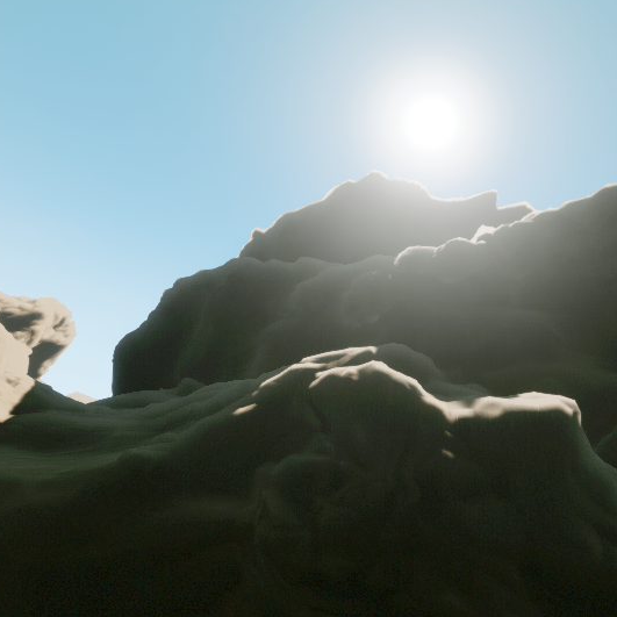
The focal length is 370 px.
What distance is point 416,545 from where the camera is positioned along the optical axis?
6.88 m

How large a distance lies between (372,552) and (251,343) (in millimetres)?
22200

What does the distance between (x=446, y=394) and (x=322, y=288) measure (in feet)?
48.9

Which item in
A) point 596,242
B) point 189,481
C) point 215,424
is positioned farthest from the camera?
point 596,242

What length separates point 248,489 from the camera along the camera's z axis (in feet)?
31.7

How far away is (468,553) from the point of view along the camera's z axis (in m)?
6.55

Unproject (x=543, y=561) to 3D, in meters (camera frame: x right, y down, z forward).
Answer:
(3.87, 4.15, 6.51)

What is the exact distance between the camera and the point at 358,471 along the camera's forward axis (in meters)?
8.32

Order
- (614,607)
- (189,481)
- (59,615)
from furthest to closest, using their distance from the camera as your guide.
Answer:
(189,481)
(59,615)
(614,607)

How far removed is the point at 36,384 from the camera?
57.6ft

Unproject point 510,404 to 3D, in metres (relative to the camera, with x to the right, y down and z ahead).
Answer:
(3.98, 1.87, 7.55)

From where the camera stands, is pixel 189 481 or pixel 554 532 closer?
pixel 554 532

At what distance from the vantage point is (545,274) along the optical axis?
1863 centimetres

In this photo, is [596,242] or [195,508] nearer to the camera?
[195,508]

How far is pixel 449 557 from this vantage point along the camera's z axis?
6.61 meters

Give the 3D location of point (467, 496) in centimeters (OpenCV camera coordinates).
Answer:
(292, 342, 714)

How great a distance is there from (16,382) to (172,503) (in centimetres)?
1274

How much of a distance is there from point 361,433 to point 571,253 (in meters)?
15.4

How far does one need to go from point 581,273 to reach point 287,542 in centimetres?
1797

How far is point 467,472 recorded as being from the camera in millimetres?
7153

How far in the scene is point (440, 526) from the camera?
6.84 meters

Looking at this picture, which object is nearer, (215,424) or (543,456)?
(543,456)

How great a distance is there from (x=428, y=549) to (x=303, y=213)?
4968 centimetres
